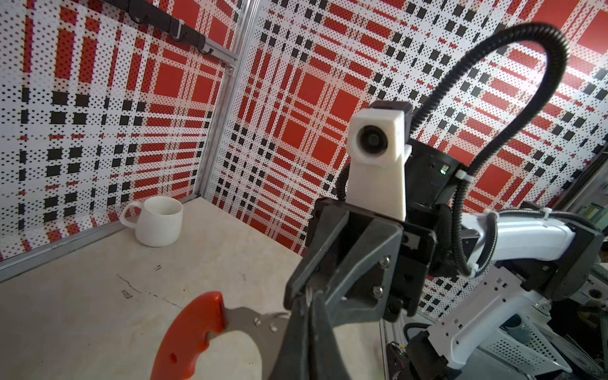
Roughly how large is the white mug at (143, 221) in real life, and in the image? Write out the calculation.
Actual span ~ 14.5 cm
Edges: (120, 221), (182, 221)
Apparent span = 182 - 120 = 62 px
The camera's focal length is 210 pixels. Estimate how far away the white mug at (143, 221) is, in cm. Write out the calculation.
Depth = focal length * actual span / apparent span = 210 * 14.5 / 62 = 49.1 cm
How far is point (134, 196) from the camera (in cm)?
59.7
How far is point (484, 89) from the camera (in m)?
0.56
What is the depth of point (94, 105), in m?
0.41
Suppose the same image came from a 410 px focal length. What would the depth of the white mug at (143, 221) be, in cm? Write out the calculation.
Depth = focal length * actual span / apparent span = 410 * 14.5 / 62 = 95.9 cm
